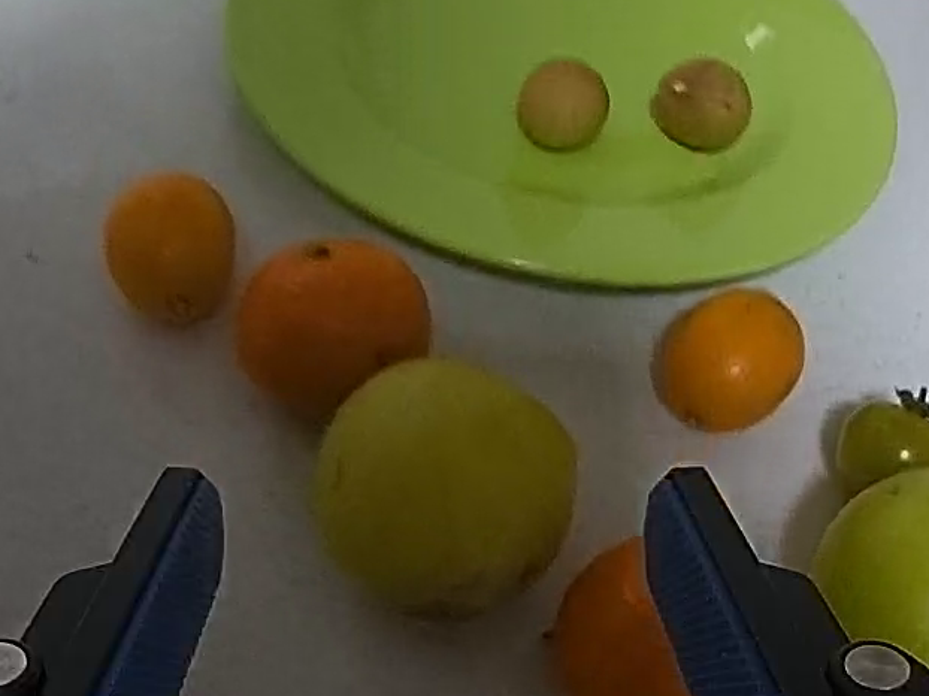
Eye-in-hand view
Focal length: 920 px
How wide does the yellow-green fruit at x=448, y=480 measure? (Unit: centimetres)

~4.7 centimetres

Work out which of the round green plate at x=390, y=21 and the yellow-green fruit at x=448, y=480 is closer to the camera.

The yellow-green fruit

